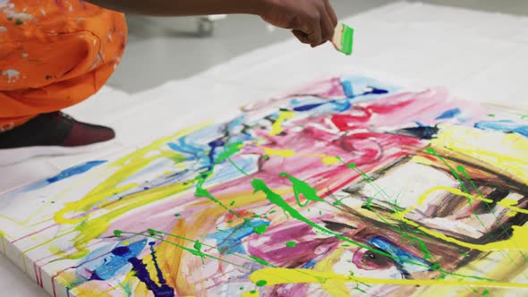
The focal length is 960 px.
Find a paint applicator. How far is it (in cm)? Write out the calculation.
Location: (343, 38)
Edge pixels: (341, 22), (346, 55)
Size in pixels = √((346 - 341)² + (55 - 22)²) = 33 px
Physical size ≈ 5.0 cm
Distance = focal length × physical size / size in pixels = 960 × 5.0 / 33 = 145.5 cm
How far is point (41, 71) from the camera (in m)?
1.567
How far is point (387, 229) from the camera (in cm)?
139.9
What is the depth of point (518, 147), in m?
1.577
